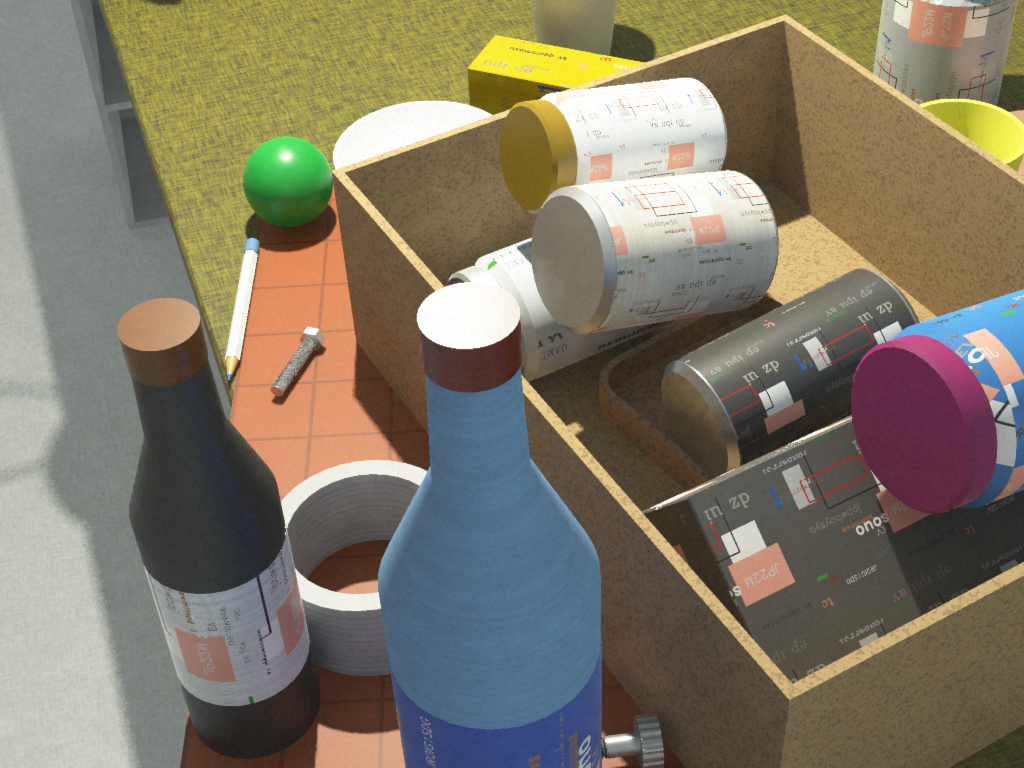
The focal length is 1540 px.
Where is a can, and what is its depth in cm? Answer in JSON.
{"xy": [780, 371], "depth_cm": 74.8}
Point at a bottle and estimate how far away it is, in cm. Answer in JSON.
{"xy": [214, 546], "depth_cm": 60.2}
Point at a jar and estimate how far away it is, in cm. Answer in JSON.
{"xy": [610, 137], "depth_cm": 79.1}
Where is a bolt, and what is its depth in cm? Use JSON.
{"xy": [298, 359], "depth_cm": 88.1}
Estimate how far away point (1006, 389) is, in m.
0.608
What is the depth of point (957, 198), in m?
0.840
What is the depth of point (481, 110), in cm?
103.5
